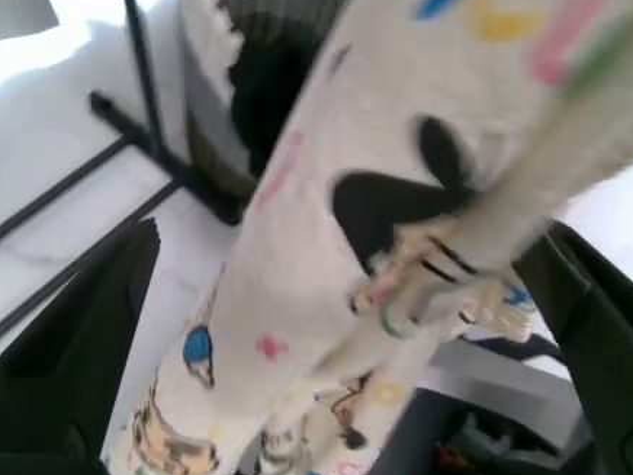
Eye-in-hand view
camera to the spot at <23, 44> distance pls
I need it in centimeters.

97.0 centimeters

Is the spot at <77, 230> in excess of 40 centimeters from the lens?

Yes

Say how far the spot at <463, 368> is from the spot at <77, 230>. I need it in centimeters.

67.1 centimeters

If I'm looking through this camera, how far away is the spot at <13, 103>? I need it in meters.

0.906 meters

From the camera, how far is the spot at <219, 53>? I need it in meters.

0.521 meters

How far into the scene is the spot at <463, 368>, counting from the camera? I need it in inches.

21.8 inches

